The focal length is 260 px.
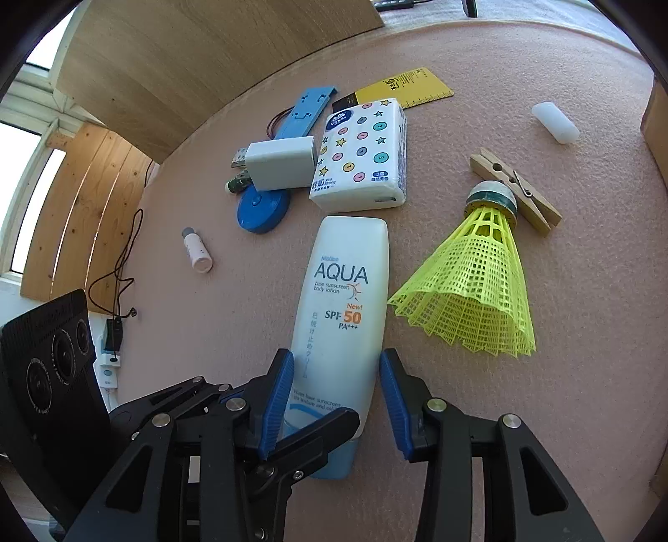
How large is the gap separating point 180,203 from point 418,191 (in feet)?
1.07

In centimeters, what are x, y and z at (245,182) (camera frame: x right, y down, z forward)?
(-7.9, -9.5, 20.5)

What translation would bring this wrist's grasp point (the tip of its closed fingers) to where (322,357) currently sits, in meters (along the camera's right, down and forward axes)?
(-0.007, -0.005, -0.013)

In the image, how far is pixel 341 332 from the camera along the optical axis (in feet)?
0.39

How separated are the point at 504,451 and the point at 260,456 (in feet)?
0.24

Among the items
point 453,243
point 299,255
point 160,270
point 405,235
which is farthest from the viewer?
point 160,270

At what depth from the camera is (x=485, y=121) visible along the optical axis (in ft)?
0.39

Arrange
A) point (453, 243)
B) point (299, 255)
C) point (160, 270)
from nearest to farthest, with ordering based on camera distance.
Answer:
point (453, 243) < point (299, 255) < point (160, 270)

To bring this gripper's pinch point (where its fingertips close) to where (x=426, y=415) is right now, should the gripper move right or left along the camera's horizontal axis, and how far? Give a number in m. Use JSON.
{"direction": "right", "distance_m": 0.028}

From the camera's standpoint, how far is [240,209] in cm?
19.8

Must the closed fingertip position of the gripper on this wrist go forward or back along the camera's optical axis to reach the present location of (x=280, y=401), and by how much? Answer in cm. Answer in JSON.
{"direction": "back", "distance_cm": 4.0}

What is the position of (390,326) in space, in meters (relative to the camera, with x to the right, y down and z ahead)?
(0.029, 0.019, 0.134)

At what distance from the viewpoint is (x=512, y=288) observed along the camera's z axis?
72mm

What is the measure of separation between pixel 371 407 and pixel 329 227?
100mm

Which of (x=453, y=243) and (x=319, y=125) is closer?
(x=453, y=243)

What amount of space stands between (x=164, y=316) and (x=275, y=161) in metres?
0.24

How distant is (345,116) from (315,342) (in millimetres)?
140

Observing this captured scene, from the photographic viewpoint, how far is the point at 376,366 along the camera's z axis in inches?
4.67

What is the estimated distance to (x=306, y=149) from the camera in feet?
0.49

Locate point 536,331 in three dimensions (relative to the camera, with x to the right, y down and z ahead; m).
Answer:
(0.096, 0.020, 0.095)

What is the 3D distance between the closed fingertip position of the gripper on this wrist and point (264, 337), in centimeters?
7.1

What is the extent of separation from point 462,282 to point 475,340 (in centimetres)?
5.1

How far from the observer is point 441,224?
129 mm

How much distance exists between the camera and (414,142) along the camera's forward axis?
144mm

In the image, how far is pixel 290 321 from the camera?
0.549ft

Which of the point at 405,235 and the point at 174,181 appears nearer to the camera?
the point at 405,235

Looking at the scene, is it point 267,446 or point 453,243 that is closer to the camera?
point 267,446
